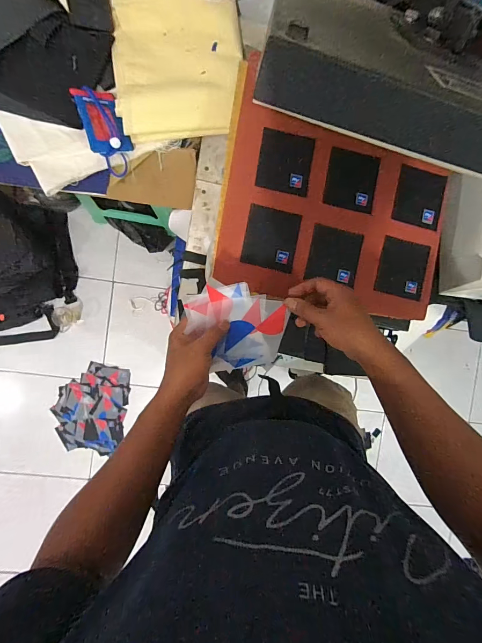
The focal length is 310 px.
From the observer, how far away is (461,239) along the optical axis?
600mm

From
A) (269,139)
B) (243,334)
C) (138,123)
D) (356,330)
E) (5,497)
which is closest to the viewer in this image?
(356,330)

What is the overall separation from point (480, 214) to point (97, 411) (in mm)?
1304

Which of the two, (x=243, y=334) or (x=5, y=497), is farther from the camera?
(x=5, y=497)

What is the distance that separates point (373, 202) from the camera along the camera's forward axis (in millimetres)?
541

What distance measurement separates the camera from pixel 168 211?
1055 millimetres

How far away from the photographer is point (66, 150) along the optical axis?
0.606 meters

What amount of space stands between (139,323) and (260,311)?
898 mm

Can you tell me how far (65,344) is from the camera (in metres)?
1.199

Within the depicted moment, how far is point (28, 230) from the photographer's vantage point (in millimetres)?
1124

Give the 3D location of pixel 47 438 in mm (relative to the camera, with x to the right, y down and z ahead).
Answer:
(-819, 497, 1333)

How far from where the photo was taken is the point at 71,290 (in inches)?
47.34

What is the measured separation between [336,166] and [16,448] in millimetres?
1520

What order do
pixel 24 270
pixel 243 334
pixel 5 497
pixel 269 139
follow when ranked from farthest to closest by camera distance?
pixel 5 497 > pixel 24 270 > pixel 269 139 > pixel 243 334

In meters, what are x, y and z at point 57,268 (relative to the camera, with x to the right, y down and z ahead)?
(-0.689, -0.199, 1.183)

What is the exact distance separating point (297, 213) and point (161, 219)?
2.220 feet

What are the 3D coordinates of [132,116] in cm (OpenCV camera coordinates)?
(-19.9, -37.5, 57.5)

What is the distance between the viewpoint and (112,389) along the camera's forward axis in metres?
1.222

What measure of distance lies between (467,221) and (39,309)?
1.324 m

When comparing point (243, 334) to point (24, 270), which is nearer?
point (243, 334)

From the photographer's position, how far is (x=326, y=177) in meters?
0.536

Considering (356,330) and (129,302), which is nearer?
(356,330)

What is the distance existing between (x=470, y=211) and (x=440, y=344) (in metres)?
0.976
